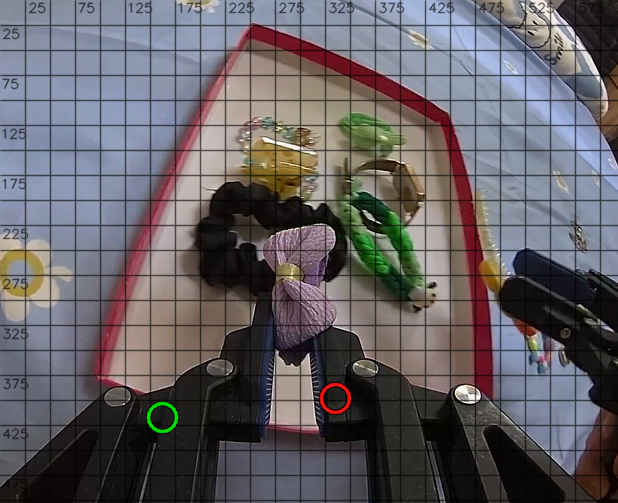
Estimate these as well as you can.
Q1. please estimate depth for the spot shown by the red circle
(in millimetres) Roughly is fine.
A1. ~76 millimeters.

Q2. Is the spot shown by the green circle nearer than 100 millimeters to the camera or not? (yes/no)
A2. Yes.

